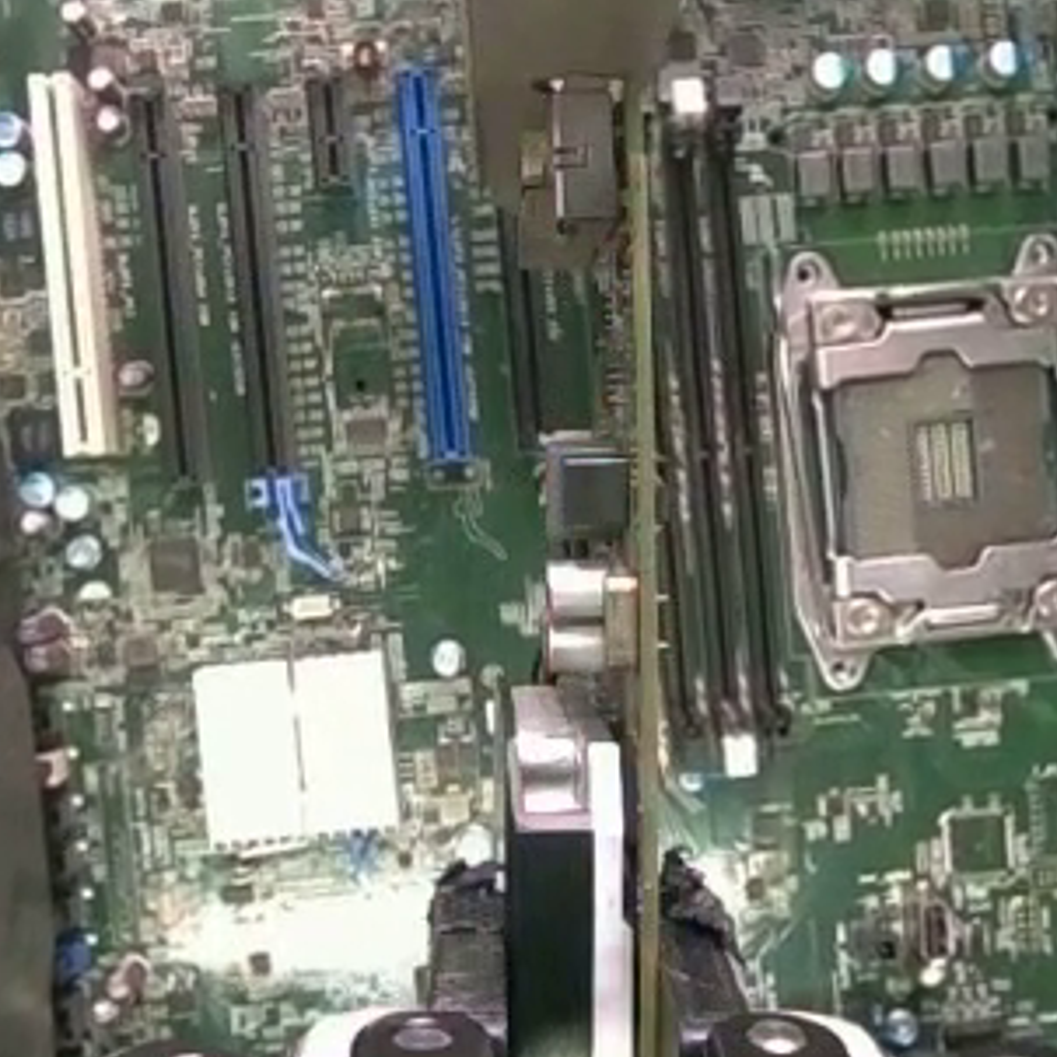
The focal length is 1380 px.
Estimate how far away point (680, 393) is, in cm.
32.2
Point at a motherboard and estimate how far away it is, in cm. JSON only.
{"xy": [995, 677], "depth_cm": 32.9}
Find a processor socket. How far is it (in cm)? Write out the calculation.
Position in the image: (943, 442)
Edges: (925, 288), (956, 637)
Size in pixels = √((956 − 925)² + (637 − 288)²) = 350 px
Actual size ≈ 8.2 cm
Distance = focal length × actual size / size in pixels = 1380 × 8.2 / 350 = 32.3 cm
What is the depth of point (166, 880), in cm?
32.4
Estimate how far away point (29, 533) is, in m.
0.315
